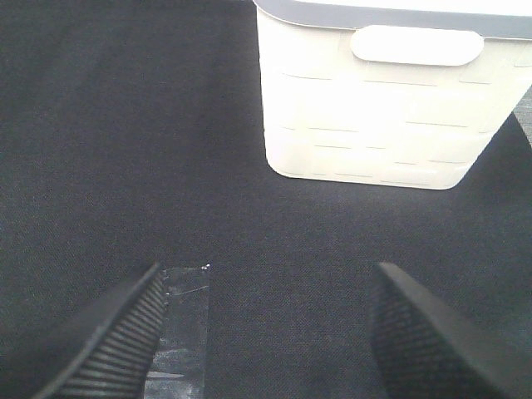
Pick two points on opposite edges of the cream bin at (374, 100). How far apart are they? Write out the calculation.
True span ≈ 20.1 cm
Edge pixels: (262, 94), (524, 94)
Span in the image = 524 − 262 = 262 px
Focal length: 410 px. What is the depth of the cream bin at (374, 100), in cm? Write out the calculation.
Distance = focal length × true span / span in the image = 410 × 20.1 / 262 = 31.5 cm
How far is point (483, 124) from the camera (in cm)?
34.7
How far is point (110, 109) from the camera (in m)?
0.51
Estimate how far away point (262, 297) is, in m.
0.37
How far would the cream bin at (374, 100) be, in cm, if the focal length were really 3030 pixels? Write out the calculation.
Distance = focal length × true span / span in the image = 3030 × 20.1 / 262 = 232.5 cm
